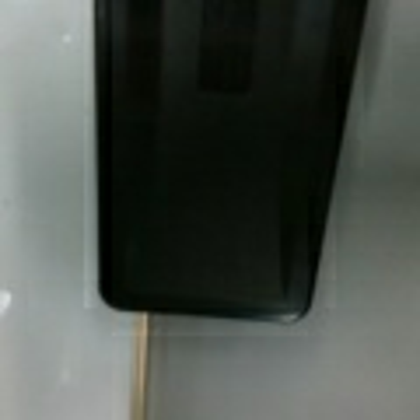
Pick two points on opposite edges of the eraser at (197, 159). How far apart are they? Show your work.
Physical size: about 4.7 cm
Endpoints: (99, 159), (337, 159)
Size in pixels = 337 - 99 = 238 px
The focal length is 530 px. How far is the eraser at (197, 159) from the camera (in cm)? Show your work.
Distance from the camera = focal length * physical size / size in pixels = 530 * 4.7 / 238 = 10.5 cm
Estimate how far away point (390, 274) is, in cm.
16.3
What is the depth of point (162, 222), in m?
0.111
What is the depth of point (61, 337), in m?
0.162
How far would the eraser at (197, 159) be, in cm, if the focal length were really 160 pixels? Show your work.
Distance from the camera = focal length * physical size / size in pixels = 160 * 4.7 / 238 = 3.2 cm
